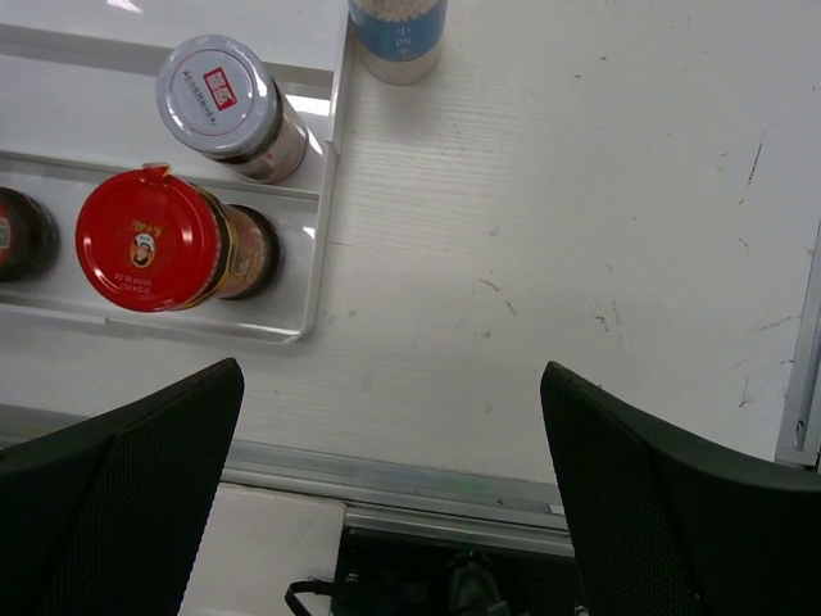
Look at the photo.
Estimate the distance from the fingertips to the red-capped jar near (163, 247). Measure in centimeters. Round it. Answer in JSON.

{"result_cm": 14}

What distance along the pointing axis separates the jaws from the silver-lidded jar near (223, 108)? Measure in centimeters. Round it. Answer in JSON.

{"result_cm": 17}

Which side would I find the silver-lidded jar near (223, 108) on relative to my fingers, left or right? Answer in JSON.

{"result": "left"}

